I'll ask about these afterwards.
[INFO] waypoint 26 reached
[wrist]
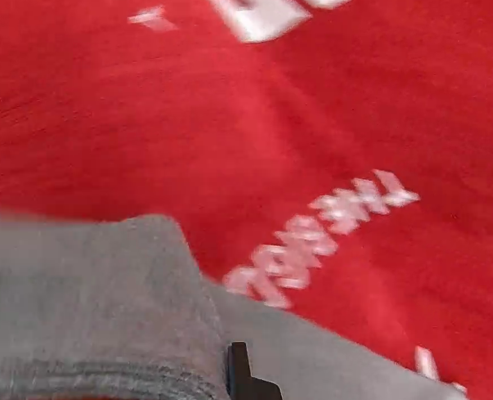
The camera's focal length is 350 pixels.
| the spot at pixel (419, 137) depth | 28.5 cm |
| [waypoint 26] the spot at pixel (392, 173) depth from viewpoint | 29.6 cm |
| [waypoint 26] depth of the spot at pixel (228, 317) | 16.4 cm |
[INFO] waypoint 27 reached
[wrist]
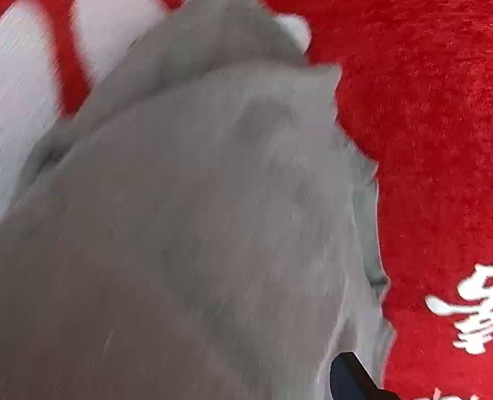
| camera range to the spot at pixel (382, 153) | 29.2 cm |
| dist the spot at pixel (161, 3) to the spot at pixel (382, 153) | 21.8 cm |
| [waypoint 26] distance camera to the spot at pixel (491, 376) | 29.1 cm |
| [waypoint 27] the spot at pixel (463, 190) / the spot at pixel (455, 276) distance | 11.5 cm |
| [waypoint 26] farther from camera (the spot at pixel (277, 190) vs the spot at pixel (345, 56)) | the spot at pixel (345, 56) |
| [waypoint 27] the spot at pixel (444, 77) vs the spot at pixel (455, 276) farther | the spot at pixel (455, 276) |
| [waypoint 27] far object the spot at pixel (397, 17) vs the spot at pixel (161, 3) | the spot at pixel (397, 17) |
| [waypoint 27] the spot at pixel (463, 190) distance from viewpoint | 28.0 cm |
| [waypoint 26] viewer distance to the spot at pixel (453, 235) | 28.9 cm |
